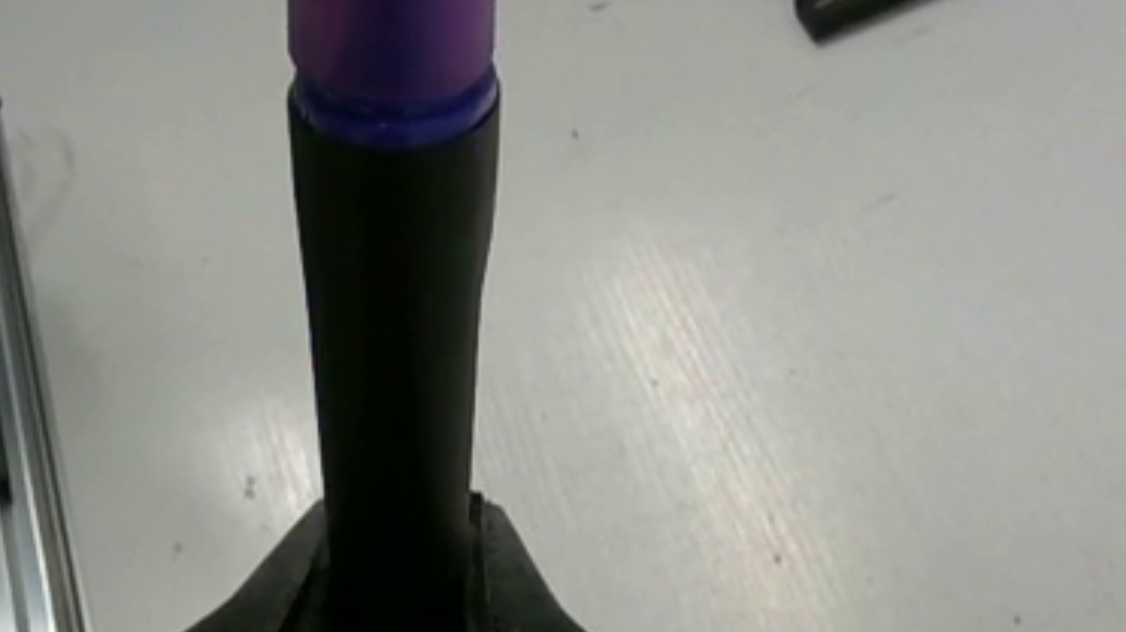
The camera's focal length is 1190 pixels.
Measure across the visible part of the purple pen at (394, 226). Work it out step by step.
Physical span ≈ 1.5 cm
Edge pixels: (301, 226), (488, 226)
Span in the image = 488 − 301 = 187 px
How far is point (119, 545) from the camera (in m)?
0.53
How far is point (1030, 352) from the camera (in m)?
0.47
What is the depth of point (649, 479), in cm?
48.4
